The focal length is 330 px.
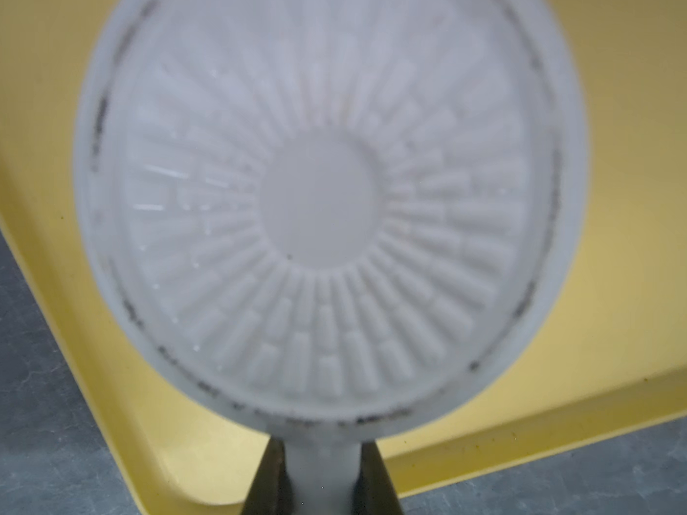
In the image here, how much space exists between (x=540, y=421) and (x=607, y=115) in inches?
4.95

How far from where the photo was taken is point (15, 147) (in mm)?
125

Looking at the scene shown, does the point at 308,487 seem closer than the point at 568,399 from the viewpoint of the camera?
Yes

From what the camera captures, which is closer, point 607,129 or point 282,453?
point 282,453

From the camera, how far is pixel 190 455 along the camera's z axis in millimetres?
156

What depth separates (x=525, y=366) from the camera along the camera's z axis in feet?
0.511

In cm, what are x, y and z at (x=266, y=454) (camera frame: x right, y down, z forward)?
(-1.7, 4.1, 7.1)

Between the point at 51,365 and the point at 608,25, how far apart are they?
271mm

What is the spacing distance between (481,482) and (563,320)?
0.087 meters

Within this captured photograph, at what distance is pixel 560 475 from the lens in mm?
172

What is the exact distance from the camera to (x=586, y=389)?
15.9cm

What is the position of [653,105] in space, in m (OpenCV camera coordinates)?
(0.119, -0.055, 0.136)

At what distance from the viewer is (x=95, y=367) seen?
0.456ft

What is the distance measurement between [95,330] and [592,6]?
9.25 inches

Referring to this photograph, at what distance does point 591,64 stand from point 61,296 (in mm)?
232

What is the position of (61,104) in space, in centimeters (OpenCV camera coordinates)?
(-11.3, -5.8, 12.4)

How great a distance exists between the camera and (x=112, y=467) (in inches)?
6.22

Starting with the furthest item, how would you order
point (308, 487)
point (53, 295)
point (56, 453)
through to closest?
point (56, 453)
point (53, 295)
point (308, 487)

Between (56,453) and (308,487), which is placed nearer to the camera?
(308,487)

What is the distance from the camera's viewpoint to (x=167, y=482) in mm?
156

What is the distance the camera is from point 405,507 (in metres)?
0.171

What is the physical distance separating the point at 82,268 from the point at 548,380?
216 millimetres

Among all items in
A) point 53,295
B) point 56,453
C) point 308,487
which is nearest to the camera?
point 308,487
